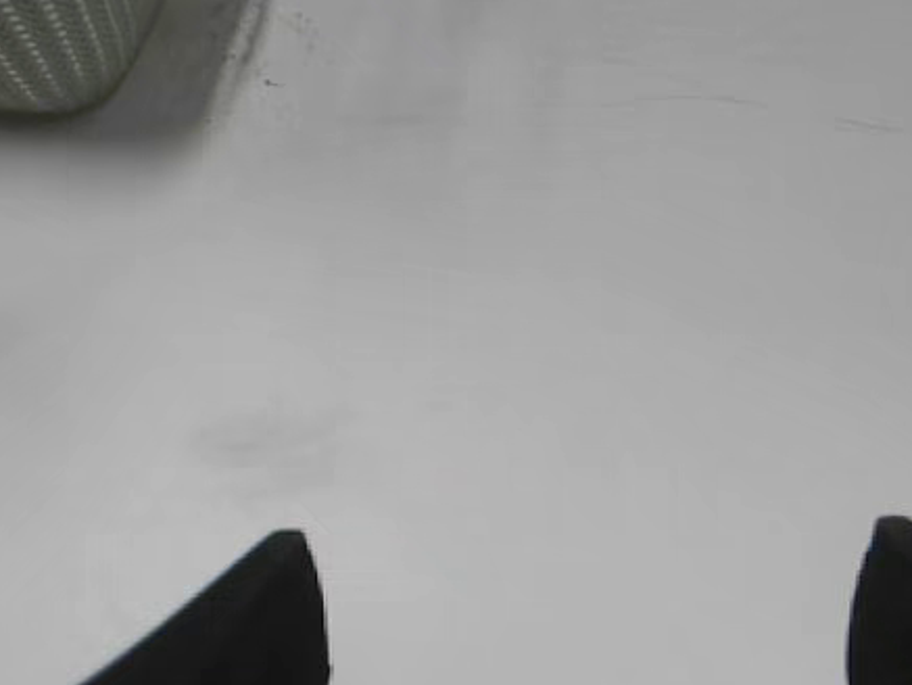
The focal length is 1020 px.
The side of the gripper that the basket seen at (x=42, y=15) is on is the left.
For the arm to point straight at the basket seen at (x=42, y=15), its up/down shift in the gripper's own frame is 4.6 centimeters up.
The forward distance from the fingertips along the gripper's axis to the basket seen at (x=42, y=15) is 27.0 centimeters.
